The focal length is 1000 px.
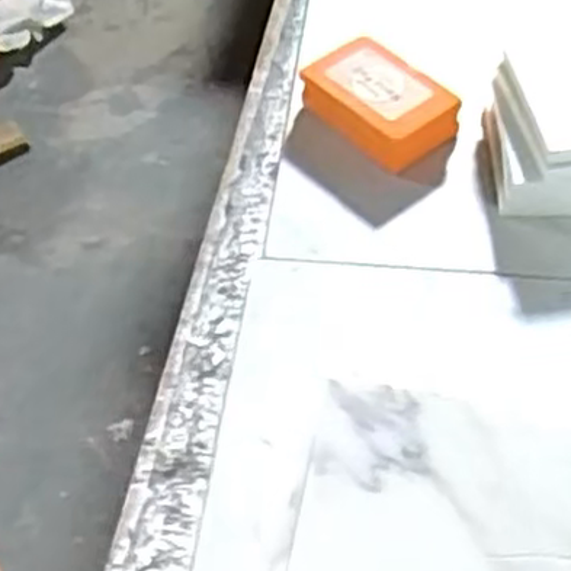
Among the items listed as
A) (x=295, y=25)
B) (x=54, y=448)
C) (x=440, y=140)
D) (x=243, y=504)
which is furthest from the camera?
(x=54, y=448)

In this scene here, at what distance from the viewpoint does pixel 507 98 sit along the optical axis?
1.930 feet

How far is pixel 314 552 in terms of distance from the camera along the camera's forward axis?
30.8 cm

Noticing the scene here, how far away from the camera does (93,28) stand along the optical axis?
5.454 feet

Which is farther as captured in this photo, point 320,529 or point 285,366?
point 285,366

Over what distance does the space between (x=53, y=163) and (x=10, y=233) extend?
133 millimetres

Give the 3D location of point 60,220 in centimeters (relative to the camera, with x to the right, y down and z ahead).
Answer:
(-34.8, -10.1, 154.6)

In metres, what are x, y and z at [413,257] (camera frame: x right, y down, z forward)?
(0.073, -0.016, 0.572)

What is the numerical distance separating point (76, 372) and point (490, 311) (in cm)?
95.2

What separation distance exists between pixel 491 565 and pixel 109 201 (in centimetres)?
131.3

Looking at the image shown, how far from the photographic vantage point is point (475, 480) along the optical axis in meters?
0.318

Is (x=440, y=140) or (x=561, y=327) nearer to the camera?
(x=561, y=327)

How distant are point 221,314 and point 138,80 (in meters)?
1.175

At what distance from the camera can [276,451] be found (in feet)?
1.676

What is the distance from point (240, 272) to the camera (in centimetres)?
58.4

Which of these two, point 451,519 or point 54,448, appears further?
point 54,448

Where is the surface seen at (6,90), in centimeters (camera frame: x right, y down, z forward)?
(-45.6, -31.9, 163.0)

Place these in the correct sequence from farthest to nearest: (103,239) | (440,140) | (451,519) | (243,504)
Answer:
(103,239), (440,140), (243,504), (451,519)

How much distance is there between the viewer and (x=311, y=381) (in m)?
0.530

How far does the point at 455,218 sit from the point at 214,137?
1.016m

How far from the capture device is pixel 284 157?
629 millimetres

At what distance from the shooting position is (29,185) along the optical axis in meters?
1.574

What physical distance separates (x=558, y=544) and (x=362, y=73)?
1.227ft
